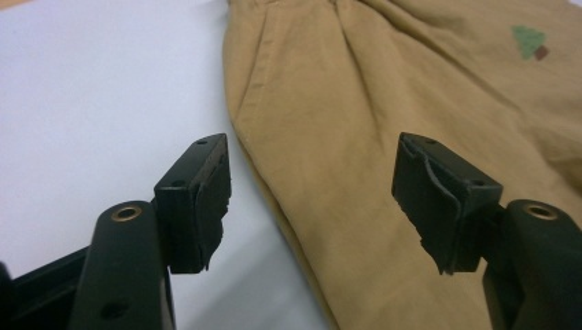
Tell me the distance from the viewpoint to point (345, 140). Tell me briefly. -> 168 millimetres.
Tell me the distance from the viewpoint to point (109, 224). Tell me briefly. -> 66 millimetres.
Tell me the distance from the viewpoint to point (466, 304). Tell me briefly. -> 125 millimetres.
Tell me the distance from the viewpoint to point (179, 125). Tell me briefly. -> 164 millimetres.
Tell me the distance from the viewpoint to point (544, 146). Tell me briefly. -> 186 millimetres.
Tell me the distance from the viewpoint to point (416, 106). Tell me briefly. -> 186 millimetres.
